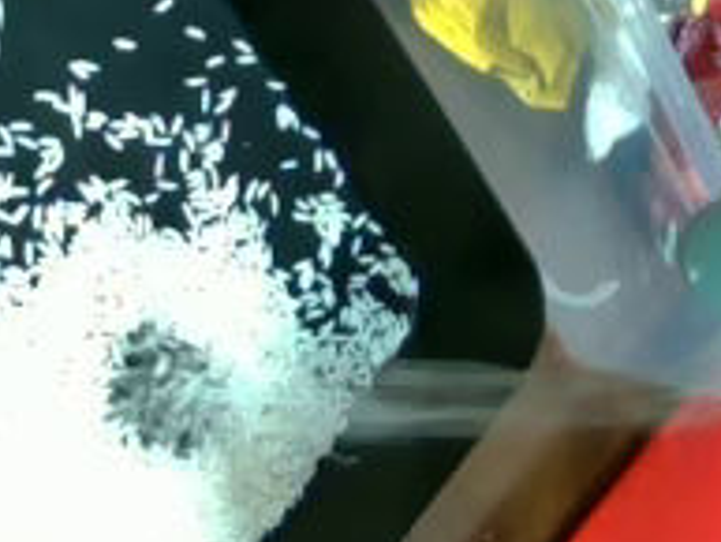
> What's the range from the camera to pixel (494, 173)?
approximately 37.9 cm
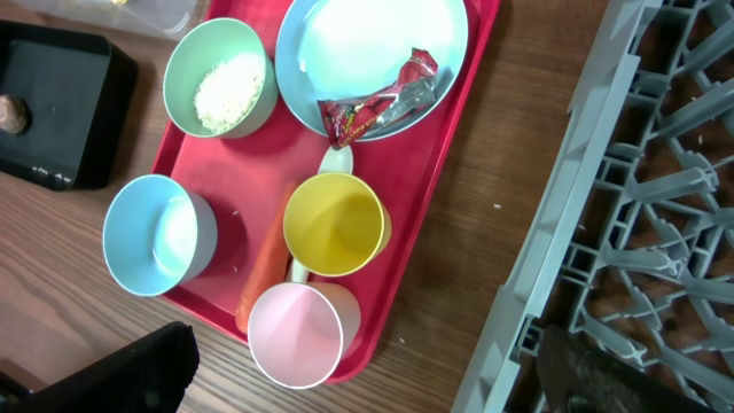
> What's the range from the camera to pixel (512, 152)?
approximately 31.9 cm
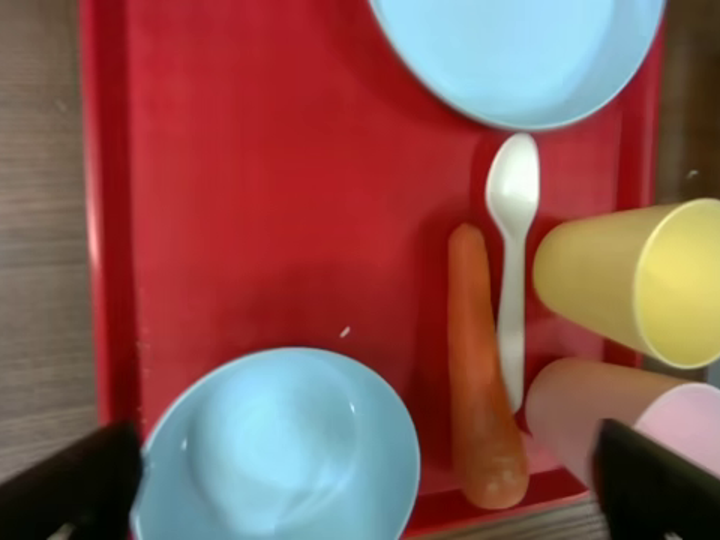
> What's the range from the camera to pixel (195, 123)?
approximately 22.3 cm
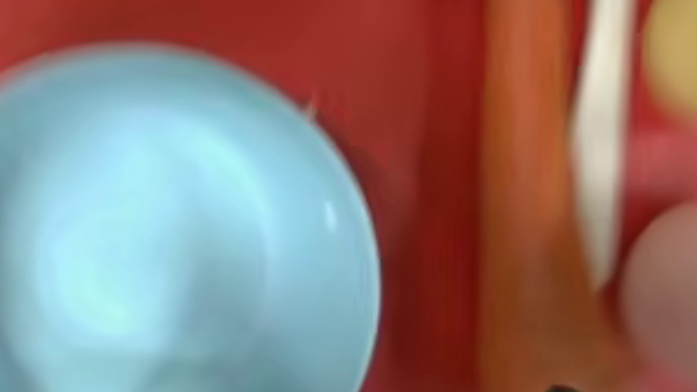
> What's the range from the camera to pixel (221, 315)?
approximately 22.7 cm
